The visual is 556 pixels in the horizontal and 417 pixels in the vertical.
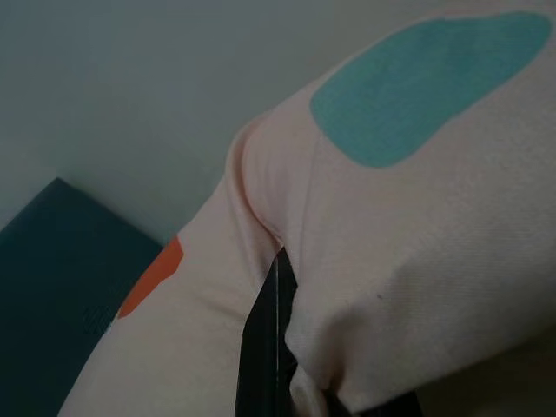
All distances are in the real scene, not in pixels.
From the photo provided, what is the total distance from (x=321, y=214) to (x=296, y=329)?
0.94 inches

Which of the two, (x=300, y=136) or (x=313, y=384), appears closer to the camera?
(x=313, y=384)

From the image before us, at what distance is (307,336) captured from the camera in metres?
0.065

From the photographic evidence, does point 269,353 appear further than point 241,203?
No

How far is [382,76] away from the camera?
0.238ft

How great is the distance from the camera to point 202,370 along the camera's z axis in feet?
0.317

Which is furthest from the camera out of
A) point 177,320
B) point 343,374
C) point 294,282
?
point 177,320

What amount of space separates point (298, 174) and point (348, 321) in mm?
39

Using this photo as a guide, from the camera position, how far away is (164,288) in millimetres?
128

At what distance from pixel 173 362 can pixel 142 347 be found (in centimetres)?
2.0

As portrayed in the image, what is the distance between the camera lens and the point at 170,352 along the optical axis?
0.104 metres

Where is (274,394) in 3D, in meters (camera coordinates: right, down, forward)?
(-0.001, 0.035, 0.065)

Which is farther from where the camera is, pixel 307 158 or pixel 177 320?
pixel 177 320

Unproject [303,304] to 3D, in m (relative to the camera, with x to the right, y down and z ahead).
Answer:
(0.005, 0.020, 0.069)

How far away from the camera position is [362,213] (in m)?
0.067

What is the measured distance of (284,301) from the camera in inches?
3.09

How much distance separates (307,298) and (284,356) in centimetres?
1.3

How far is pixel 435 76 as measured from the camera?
6.7 centimetres

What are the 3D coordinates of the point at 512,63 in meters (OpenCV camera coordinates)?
(0.040, -0.024, 0.061)

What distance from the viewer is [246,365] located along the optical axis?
2.87 inches

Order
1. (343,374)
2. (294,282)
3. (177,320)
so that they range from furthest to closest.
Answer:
(177,320) > (294,282) > (343,374)

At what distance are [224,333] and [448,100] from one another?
81 millimetres

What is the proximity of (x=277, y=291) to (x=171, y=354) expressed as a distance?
0.150 feet
